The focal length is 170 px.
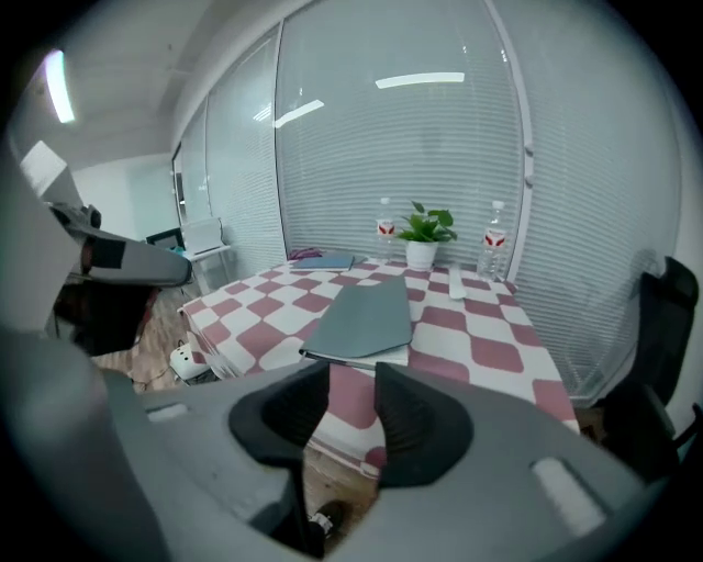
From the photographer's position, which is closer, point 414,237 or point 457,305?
point 457,305

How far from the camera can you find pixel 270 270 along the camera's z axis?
589 mm

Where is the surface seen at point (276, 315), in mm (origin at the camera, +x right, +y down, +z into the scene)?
(-156, 74, 317)

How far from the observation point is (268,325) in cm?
28.5

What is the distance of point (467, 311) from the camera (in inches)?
11.73

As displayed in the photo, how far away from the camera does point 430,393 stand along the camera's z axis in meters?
0.061

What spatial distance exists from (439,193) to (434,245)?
0.667 feet

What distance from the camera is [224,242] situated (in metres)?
1.295

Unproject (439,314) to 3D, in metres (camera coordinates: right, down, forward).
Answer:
(0.169, 0.068, 0.296)

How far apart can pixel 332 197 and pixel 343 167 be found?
0.136 m

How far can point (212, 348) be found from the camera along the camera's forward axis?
9.69 inches

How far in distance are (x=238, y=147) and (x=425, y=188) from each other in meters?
1.235

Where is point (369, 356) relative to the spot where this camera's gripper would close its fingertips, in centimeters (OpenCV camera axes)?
(2.9, 4.6, 9.6)

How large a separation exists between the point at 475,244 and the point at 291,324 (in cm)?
61.6

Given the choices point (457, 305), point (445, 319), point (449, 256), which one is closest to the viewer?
point (445, 319)

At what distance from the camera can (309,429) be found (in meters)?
0.080

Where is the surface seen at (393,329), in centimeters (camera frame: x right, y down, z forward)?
(5.7, 7.0, 21.9)

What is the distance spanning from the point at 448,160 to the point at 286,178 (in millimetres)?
762

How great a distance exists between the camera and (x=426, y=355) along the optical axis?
8.31 inches

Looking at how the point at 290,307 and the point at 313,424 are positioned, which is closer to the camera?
the point at 313,424

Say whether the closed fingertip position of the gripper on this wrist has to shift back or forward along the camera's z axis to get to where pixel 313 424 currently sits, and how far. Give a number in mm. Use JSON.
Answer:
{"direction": "back", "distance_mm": 23}

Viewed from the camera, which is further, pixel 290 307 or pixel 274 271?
pixel 274 271

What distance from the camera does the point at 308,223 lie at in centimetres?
80.7

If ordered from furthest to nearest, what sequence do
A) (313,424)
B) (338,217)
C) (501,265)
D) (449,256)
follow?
1. (338,217)
2. (449,256)
3. (501,265)
4. (313,424)

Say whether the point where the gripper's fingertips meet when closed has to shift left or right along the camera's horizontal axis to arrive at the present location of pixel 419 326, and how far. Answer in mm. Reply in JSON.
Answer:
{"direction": "right", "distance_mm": 122}

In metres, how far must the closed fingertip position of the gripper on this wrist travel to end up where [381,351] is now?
0.118

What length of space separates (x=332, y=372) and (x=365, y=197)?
629 mm
